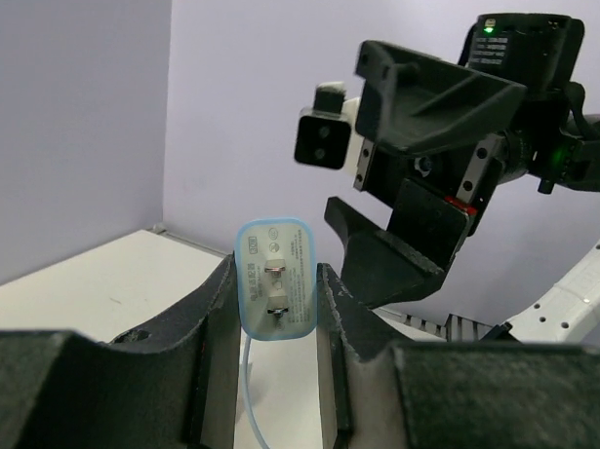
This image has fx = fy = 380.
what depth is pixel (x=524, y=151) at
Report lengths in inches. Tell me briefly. From the lens, pixel (x=524, y=151) is about 11.0 inches away.
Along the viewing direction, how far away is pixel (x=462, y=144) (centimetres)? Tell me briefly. Relative to the camera, pixel (x=462, y=144) sits at a depth of 16.4 centimetres.
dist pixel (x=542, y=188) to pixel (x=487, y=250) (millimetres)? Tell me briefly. Going straight from pixel (x=542, y=188) to pixel (x=487, y=250) covers 452 millimetres.
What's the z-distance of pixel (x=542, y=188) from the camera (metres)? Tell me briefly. Measured from the camera, pixel (x=542, y=188) is 0.294 metres away.
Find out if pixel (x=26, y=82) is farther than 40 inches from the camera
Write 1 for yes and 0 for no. 0
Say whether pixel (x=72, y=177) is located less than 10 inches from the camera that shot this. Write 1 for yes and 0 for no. 0
